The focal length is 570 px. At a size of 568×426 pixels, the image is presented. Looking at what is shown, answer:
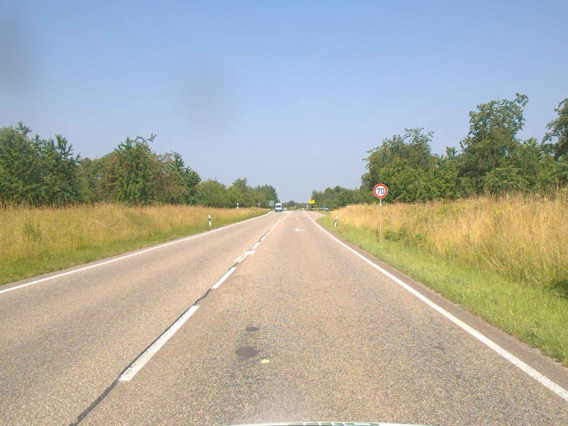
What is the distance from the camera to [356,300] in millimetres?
9835

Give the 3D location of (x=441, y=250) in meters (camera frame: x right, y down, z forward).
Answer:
(5.03, 1.13, 18.15)

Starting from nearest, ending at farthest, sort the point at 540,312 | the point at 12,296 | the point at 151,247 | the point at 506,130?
the point at 540,312 < the point at 12,296 < the point at 151,247 < the point at 506,130

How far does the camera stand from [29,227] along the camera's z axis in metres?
19.3

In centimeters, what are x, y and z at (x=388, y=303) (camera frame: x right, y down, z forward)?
(175, 144, 951)

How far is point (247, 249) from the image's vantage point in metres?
22.4

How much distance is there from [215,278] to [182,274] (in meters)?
1.21

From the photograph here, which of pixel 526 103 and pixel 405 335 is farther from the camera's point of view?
pixel 526 103

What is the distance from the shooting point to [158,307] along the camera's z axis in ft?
30.7

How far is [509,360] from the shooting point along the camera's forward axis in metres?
5.95

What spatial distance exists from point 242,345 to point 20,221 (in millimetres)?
18125

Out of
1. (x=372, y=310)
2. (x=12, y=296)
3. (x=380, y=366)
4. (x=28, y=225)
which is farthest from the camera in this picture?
(x=28, y=225)

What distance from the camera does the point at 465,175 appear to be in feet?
175

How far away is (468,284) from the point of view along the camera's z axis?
35.4 feet

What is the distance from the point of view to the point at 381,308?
358 inches

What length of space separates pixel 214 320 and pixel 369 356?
2855mm

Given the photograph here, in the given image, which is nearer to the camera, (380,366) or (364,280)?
(380,366)

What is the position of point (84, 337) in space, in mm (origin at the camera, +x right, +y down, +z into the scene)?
(-2444, 1450, 7123)

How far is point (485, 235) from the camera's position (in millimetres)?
15191

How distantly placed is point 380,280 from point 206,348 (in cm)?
678

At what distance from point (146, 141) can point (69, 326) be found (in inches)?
2599

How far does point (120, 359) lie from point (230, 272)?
8.40m

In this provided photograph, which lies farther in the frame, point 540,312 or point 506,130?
point 506,130
